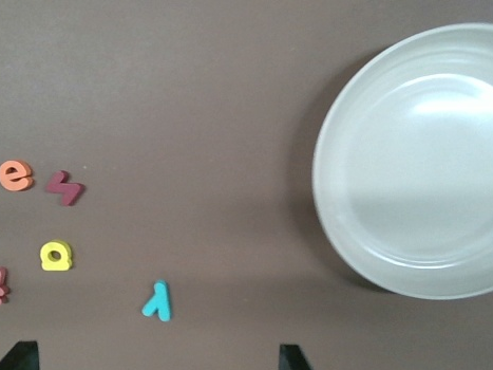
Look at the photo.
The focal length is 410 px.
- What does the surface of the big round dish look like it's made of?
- glossy ceramic or plastic
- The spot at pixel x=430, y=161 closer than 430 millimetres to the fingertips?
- yes
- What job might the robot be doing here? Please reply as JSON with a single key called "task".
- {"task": "possibly picking up letter-shaped pieces and placing them on the plate"}
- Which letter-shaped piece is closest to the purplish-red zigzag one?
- the orange letter e
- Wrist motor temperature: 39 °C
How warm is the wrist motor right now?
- 39 °C
